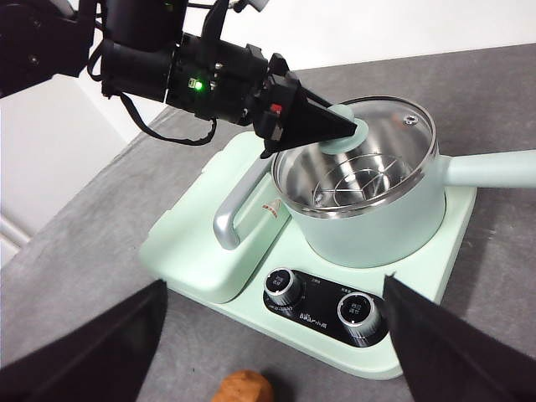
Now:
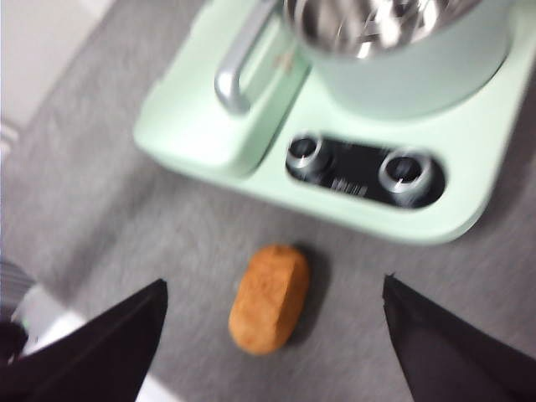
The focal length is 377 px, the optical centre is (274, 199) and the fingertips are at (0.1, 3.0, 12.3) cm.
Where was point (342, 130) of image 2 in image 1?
[311, 269]
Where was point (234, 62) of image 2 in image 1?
[232, 205]
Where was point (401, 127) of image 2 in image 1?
[358, 273]
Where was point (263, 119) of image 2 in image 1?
[249, 253]
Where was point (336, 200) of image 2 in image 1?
[302, 330]
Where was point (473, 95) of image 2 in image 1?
[413, 254]
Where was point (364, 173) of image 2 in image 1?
[326, 309]
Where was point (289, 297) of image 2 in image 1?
out of view
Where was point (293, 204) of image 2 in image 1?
[267, 330]
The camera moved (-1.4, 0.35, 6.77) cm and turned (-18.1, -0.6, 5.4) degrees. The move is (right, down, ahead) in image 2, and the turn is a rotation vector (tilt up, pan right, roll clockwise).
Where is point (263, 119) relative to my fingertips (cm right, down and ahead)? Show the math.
In image 1: (249, 253)
Lens distortion: small
With the camera's turn undone = (249, 253) rotated by (18.1, 0.6, -5.4) degrees = (252, 135)
Shift in y = 135 - 119 = 16 px
Pixels from centre = 135 - 199 = -64 px
Depth = (focal length * move down - pixels from centre * move ahead) / shift = (377 * 0.35 - (-64) * 6.77) / 16 = (131.95 - (-433.28)) / 16 = 565.23 / 16 = 35.3 cm
Right of the camera = (x - centre x) * depth / focal length = (263 - 274) * 35.3 / 377 = -1.0 cm
Down from the camera = (y - centre y) * depth / focal length = (119 - 199) * 35.3 / 377 = -7.5 cm
Offset = (right, down, depth) - fingertips = (-1.0, -7.5, 35.3) - (0.1, 3.0, 12.3) = (-1.1, -10.5, 23.0) cm
Would the fingertips close on that exact spot? no
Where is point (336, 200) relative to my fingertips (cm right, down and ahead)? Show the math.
In image 1: (302, 330)
Lens distortion: small
With the camera's turn undone = (302, 330) rotated by (18.1, 0.6, -5.4) degrees = (310, 203)
Shift in x = 310 - 336 = -26 px
Pixels from centre = 310 - 274 = 36 px
Depth = (focal length * move right - pixels from centre * move ahead) / shift = (377 * (-1.4) - 36 * 6.77) / (-26) = (-527.8 - 243.72) / (-26) = -771.52 / (-26) = 29.7 cm
Right of the camera = (x - centre x) * depth / focal length = (336 - 274) * 29.7 / 377 = 4.9 cm
Down from the camera = (y - centre y) * depth / focal length = (200 - 199) * 29.7 / 377 = 0.1 cm
Offset = (right, down, depth) - fingertips = (4.9, 0.1, 29.7) - (0.1, 3.0, 12.3) = (4.8, -2.9, 17.4) cm
Would the fingertips close on that exact spot? no
